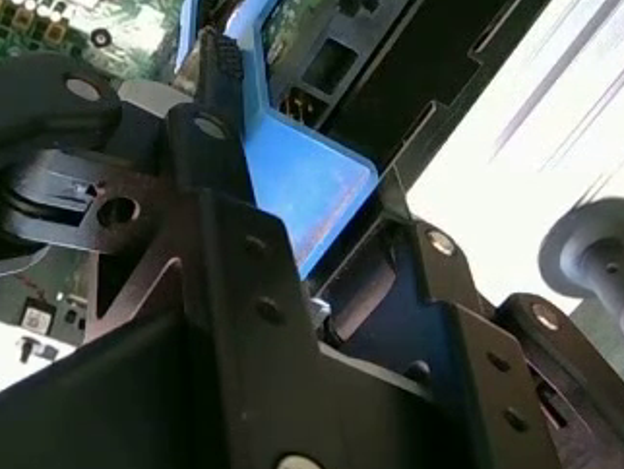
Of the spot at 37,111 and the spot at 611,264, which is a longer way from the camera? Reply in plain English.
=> In terms of distance to the camera, between the spot at 37,111 and the spot at 611,264 the larger belongs to the spot at 611,264.
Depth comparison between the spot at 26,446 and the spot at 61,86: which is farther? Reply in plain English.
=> Of the spot at 26,446 and the spot at 61,86, the one with the larger depth is the spot at 61,86.
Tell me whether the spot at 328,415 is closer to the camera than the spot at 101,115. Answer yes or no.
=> Yes.
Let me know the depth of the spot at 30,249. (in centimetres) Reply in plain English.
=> The camera is separated from the spot at 30,249 by 10.9 centimetres.
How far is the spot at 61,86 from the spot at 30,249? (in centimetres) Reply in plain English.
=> The Euclidean distance from the spot at 61,86 to the spot at 30,249 measures 2.5 centimetres.
